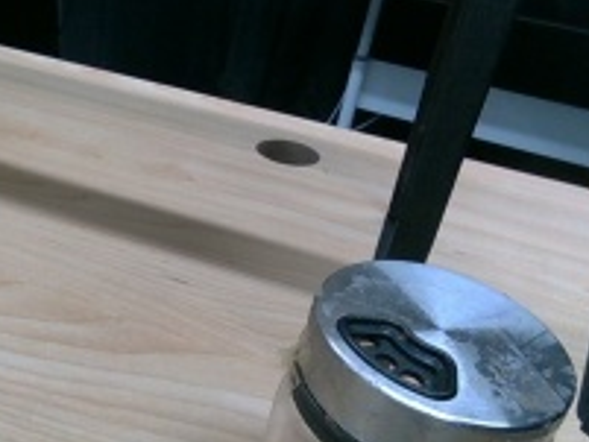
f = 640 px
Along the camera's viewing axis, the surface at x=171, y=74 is 2.2 metres out.
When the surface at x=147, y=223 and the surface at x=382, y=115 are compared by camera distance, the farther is the surface at x=382, y=115.
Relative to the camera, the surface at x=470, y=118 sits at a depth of 0.2 metres.
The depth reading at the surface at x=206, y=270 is 0.3 metres.
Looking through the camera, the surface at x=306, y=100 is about 2.2 metres away.
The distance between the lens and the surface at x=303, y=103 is 2.2 metres.
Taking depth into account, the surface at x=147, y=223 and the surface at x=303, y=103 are 1.9 metres apart.
